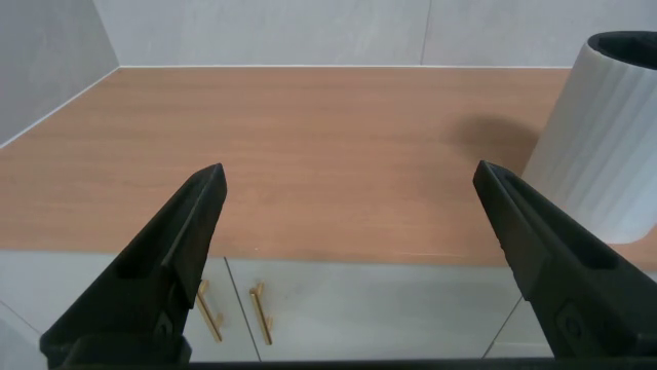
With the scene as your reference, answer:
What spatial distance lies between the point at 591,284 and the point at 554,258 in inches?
0.45

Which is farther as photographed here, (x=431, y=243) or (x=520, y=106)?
(x=520, y=106)

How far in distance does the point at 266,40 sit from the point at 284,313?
61.7 centimetres

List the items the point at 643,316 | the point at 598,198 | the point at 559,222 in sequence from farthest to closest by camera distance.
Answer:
the point at 598,198
the point at 559,222
the point at 643,316

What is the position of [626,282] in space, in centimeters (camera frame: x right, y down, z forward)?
(6.4, 2.0, 7.1)

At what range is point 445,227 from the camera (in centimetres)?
39.9

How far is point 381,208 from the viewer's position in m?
0.43

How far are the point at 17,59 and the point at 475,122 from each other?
82.5 cm

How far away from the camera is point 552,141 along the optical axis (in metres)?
0.38

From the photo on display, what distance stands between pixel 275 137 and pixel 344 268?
27.8cm

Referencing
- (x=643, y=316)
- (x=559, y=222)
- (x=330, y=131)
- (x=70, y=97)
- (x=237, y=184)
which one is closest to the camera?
(x=643, y=316)

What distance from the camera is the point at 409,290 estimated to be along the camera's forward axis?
419 millimetres

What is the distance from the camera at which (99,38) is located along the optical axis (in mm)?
774

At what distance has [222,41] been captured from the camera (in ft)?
2.61

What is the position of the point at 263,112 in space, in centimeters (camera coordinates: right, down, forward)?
(-12.1, -14.1, 63.5)

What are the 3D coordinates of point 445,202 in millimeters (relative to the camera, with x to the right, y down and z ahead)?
(152, 20, 432)

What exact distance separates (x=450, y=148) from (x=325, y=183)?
21.2cm

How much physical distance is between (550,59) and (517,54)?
0.08 m

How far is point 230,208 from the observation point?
1.430ft

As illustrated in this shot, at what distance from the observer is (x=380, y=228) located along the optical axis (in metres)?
0.40

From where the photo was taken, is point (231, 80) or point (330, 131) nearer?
point (330, 131)

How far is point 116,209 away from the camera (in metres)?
0.44

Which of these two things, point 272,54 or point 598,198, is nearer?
point 598,198
